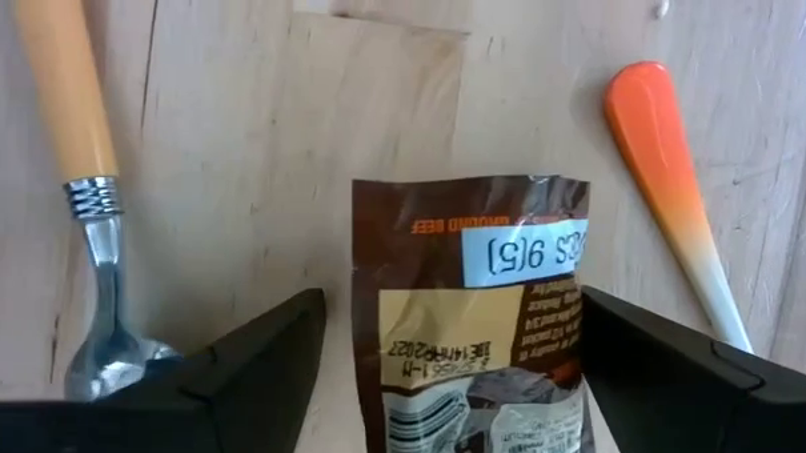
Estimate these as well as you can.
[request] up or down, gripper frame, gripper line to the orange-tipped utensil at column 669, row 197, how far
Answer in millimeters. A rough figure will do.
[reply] 28 mm up
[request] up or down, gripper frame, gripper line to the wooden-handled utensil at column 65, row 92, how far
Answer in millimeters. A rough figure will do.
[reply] 52 mm up
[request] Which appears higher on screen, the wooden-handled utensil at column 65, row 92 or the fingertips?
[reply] the wooden-handled utensil at column 65, row 92
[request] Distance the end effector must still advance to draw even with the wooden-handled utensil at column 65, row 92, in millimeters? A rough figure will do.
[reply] roughly 8 mm
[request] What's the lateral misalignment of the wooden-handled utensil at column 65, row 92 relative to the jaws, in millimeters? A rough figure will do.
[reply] 91 mm to the left
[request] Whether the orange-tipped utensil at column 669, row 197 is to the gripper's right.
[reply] yes
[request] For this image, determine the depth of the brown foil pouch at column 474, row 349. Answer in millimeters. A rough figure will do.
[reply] roughly 72 mm
